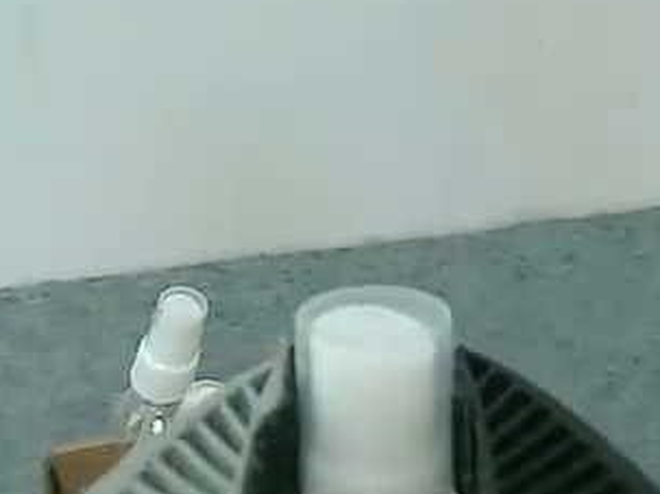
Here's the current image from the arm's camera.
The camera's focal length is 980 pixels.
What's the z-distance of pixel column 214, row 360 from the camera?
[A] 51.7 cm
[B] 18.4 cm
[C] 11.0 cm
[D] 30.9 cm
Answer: [A]
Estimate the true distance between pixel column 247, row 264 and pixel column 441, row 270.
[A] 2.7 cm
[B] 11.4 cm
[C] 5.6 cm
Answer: [B]
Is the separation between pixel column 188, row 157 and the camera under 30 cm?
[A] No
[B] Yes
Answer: [A]
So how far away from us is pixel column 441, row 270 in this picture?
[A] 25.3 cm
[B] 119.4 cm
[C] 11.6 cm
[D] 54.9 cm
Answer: [D]
